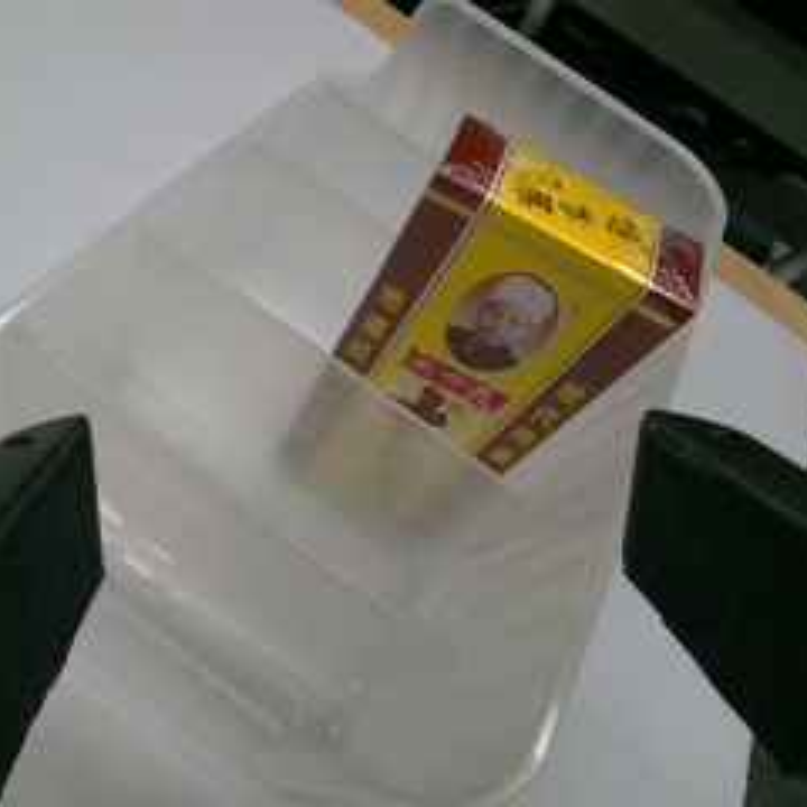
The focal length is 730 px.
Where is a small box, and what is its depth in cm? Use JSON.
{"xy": [532, 290], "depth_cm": 15.7}
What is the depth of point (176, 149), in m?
0.310
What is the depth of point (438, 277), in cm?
16.4
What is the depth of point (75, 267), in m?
0.191
